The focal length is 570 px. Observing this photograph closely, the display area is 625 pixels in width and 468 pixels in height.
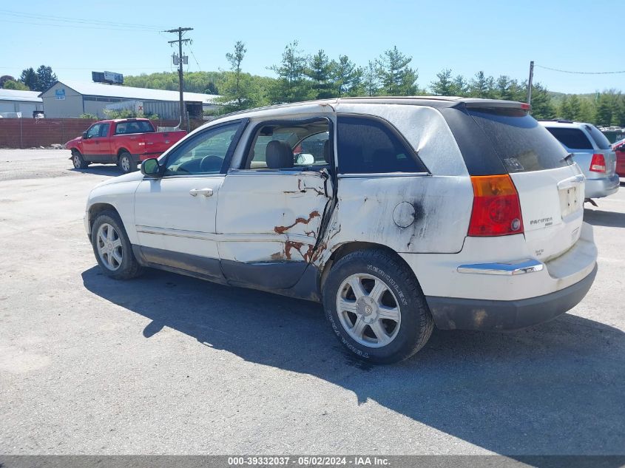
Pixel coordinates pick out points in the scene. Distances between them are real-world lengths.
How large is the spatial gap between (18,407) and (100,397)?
48 centimetres

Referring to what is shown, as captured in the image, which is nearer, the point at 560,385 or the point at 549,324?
the point at 560,385

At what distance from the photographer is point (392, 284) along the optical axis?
12.2ft

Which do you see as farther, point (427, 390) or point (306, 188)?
point (306, 188)

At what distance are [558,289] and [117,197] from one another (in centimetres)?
433

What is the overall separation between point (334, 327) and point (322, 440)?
44.7 inches

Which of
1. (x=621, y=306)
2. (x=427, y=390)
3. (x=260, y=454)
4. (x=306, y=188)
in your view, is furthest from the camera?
(x=621, y=306)

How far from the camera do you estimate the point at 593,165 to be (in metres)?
9.89

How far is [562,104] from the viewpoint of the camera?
2783 inches

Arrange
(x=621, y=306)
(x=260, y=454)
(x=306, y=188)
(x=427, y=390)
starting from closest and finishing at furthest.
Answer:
(x=260, y=454), (x=427, y=390), (x=306, y=188), (x=621, y=306)

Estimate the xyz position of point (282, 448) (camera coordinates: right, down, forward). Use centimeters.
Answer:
(-16, 113, 298)

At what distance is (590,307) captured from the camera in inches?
197

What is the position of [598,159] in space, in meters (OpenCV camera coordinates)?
(4.99, -1.30, 9.89)

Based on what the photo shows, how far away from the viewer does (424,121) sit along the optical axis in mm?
3768

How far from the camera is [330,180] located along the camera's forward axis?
13.4 ft

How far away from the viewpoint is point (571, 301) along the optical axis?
3.74m

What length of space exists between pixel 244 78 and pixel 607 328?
4944 centimetres

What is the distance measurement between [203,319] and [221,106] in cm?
5048

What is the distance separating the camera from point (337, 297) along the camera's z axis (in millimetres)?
4043

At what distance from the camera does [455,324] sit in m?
3.60

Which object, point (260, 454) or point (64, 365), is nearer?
point (260, 454)

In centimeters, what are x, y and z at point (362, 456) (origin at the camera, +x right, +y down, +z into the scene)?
(26, 113, 289)

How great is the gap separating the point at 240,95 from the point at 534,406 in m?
50.4
